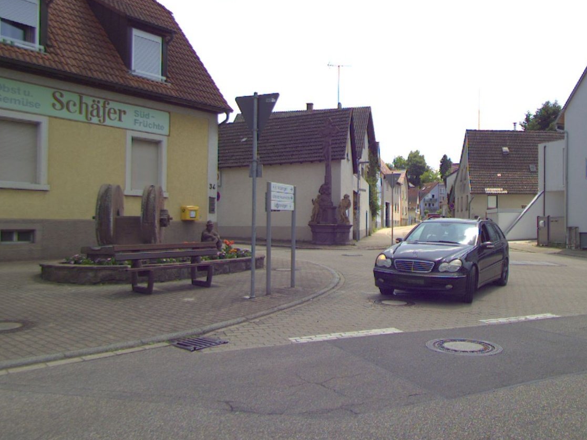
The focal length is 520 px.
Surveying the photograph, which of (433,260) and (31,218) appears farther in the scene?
(31,218)

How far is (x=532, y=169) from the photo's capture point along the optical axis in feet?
143

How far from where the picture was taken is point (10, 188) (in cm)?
1354

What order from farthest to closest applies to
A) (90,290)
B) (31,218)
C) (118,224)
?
(31,218)
(118,224)
(90,290)

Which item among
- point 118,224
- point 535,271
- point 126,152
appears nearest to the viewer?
point 118,224

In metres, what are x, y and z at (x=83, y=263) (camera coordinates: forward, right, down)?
(10.00, -3.82, 0.76)

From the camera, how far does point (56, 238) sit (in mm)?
14242

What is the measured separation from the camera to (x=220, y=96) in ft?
58.8

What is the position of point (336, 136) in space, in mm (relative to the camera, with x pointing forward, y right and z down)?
(26012, 2197, -4047)

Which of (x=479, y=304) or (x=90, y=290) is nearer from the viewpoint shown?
(x=479, y=304)

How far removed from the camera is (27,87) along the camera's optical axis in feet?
45.1

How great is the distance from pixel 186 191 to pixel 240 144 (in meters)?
12.7

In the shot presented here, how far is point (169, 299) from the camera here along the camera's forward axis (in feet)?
26.5

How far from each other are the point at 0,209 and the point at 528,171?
41.2 metres

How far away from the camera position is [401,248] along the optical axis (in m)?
8.58

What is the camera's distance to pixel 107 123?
50.1 feet

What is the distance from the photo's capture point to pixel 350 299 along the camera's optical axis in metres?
8.32

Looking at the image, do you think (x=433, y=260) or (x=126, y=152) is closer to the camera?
(x=433, y=260)

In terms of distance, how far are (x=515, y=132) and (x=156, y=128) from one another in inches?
1545

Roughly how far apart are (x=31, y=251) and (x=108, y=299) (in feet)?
23.0

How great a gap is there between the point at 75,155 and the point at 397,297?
33.4 ft

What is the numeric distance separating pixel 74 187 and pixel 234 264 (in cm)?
549

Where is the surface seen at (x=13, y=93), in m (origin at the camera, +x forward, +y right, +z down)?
(13.52, -6.82, -3.01)
